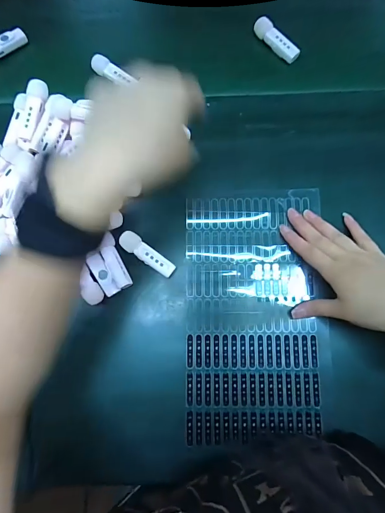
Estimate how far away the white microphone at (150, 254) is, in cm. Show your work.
Edges: (121, 235), (172, 273)
Real span parallel to the image plane ~ 6.7 cm
Span in the image = sqrt((172 - 121)**2 + (273 - 235)**2) = 64 px
Focal length ~ 320 px
Depth = focal length * real span / span in the image = 320 * 6.7 / 64 = 33.5 cm
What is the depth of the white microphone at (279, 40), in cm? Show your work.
Edges: (256, 21), (295, 60)
Real span parallel to the image plane ~ 6.6 cm
Span in the image = sqrt((295 - 256)**2 + (60 - 21)**2) = 55 px
Depth = focal length * real span / span in the image = 320 * 6.6 / 55 = 38.4 cm
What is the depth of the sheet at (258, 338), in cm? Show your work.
Edges: (245, 196), (245, 440)
Real span parallel to the image plane ~ 25.3 cm
Span in the image = 440 - 196 = 244 px
Depth = focal length * real span / span in the image = 320 * 25.3 / 244 = 33.2 cm
